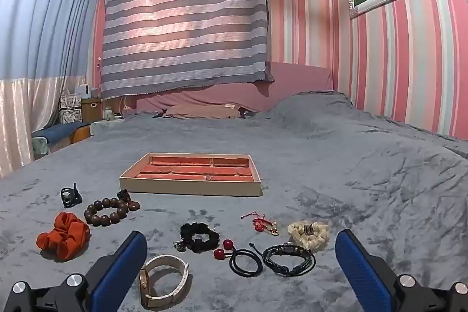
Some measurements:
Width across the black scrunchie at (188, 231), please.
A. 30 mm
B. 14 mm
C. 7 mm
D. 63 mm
D.

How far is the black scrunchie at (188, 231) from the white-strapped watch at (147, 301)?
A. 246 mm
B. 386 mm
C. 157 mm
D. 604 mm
C.

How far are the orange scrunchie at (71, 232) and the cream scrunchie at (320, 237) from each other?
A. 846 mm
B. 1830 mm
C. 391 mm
C.

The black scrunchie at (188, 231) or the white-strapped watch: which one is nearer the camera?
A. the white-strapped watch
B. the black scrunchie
A.

